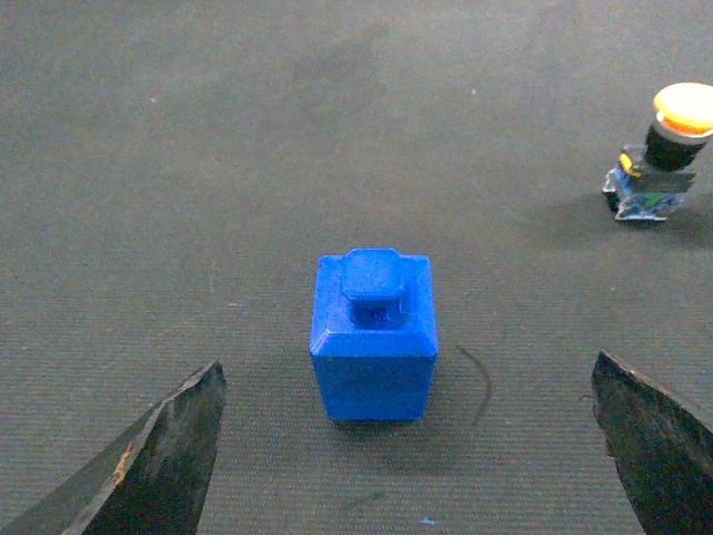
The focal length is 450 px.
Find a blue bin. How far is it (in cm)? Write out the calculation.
Pixel: (372, 340)
Edges: (311, 334), (436, 334)
Apparent size = 436 - 311 = 125 px
Actual size ≈ 4.5 cm
Depth = focal length × actual size / apparent size = 450 × 4.5 / 125 = 16.2 cm
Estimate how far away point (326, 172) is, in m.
0.334
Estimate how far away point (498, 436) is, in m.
0.211
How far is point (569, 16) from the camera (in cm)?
50.9
